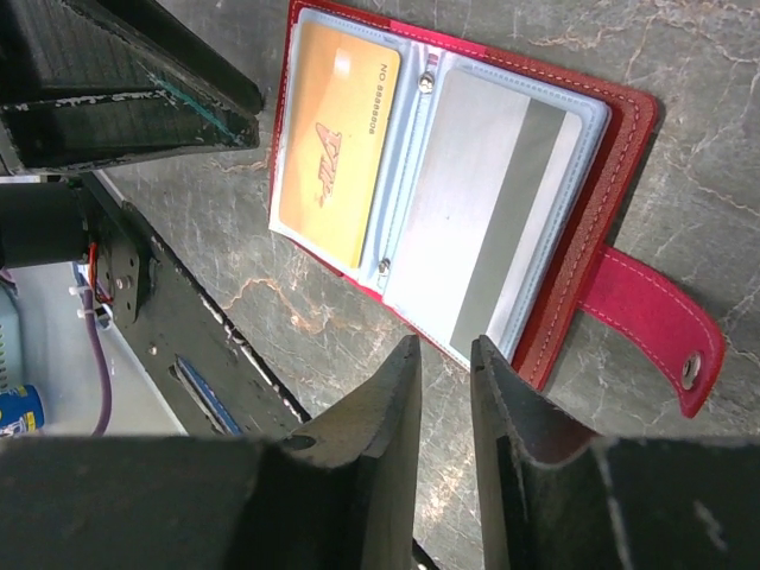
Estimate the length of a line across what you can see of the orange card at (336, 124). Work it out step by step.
True size ≈ 8.4 cm
Opposite edges: (315, 244), (352, 36)
Apparent size = √((352 - 315)² + (244 - 36)²) = 211 px
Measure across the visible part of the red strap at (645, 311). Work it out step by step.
True size ≈ 4.5 cm
Opposite edges: (596, 260), (713, 383)
Apparent size = √((713 - 596)² + (383 - 260)²) = 170 px
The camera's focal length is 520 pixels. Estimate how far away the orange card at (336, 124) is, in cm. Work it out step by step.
Depth = focal length · true size / apparent size = 520 · 8.4 / 211 = 20.7 cm
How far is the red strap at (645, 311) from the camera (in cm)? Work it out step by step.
Depth = focal length · true size / apparent size = 520 · 4.5 / 170 = 13.8 cm
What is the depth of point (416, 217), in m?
0.18
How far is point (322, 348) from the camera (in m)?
0.25
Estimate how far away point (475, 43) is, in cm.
16.4
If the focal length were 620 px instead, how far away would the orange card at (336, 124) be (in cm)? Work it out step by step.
Depth = focal length · true size / apparent size = 620 · 8.4 / 211 = 24.7 cm
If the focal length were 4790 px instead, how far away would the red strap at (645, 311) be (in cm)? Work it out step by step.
Depth = focal length · true size / apparent size = 4790 · 4.5 / 170 = 126.8 cm
